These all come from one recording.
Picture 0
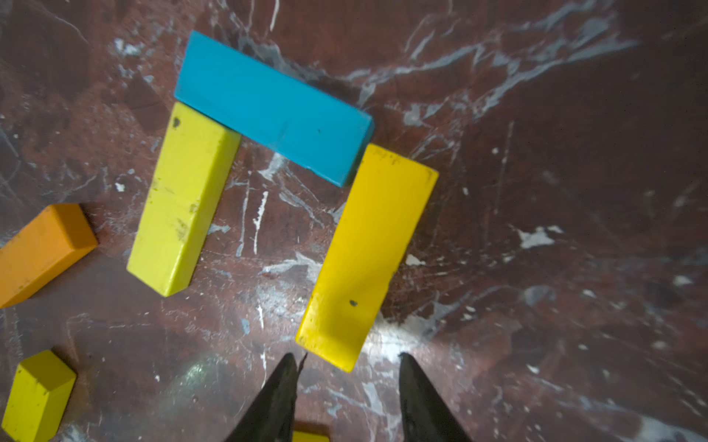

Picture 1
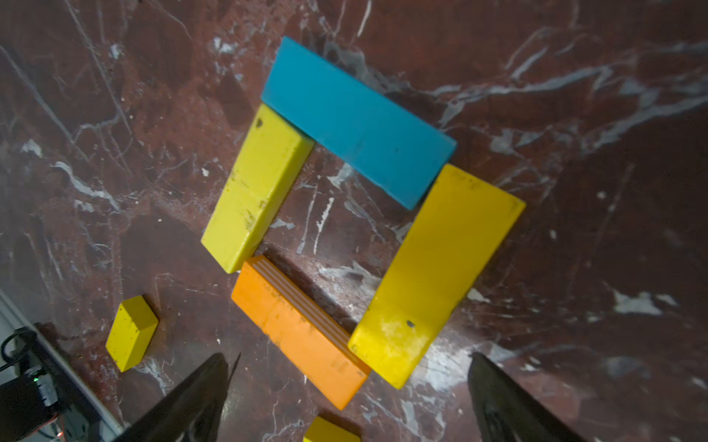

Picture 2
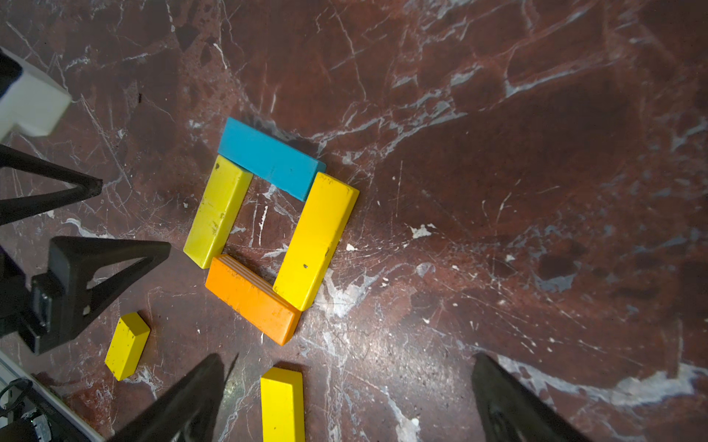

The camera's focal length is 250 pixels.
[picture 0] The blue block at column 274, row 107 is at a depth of 106 mm.
